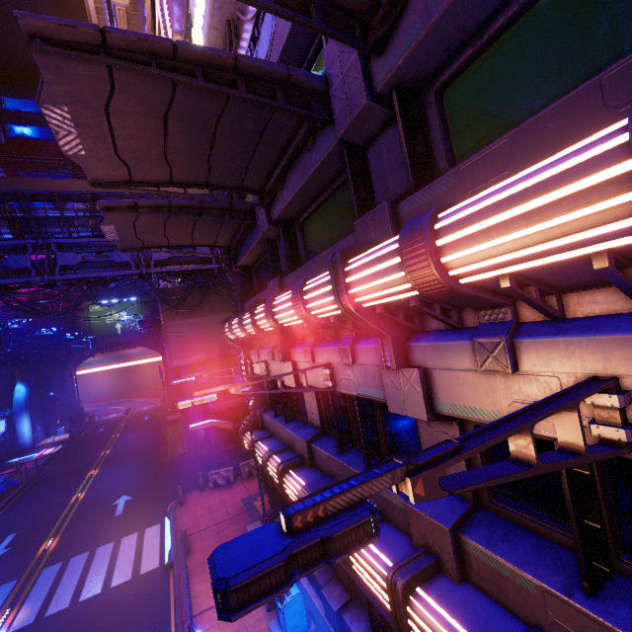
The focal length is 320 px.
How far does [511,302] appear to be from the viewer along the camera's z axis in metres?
3.38

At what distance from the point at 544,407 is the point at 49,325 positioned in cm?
5994

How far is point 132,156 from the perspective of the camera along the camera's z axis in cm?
648

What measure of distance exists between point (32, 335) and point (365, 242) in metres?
35.0

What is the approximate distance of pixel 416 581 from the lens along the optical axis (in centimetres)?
441

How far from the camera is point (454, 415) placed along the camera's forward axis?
416cm

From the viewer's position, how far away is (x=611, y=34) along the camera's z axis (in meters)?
2.85

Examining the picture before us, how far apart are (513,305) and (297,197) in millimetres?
5720

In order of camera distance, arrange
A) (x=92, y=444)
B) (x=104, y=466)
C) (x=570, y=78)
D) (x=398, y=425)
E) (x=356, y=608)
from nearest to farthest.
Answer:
(x=570, y=78) < (x=398, y=425) < (x=356, y=608) < (x=104, y=466) < (x=92, y=444)

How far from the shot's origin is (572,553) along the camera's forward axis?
3.58m

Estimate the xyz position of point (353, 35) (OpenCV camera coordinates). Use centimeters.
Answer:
(52, -397, 447)

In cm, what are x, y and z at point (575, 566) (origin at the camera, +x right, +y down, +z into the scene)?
(283, 273, 345)

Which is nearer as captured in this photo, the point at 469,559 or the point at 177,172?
the point at 469,559

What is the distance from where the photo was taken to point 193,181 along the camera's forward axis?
7.88m

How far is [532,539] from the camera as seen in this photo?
3902 millimetres

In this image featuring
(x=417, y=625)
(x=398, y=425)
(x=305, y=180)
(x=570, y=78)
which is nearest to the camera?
(x=570, y=78)

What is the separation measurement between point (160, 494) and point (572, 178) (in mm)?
24852

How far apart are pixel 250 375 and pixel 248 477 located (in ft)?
39.3

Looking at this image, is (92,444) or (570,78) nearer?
(570,78)

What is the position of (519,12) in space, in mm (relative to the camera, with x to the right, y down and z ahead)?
(2191, -3262, 3395)

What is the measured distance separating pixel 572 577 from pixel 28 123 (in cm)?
8297

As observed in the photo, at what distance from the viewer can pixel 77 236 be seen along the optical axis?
19734mm
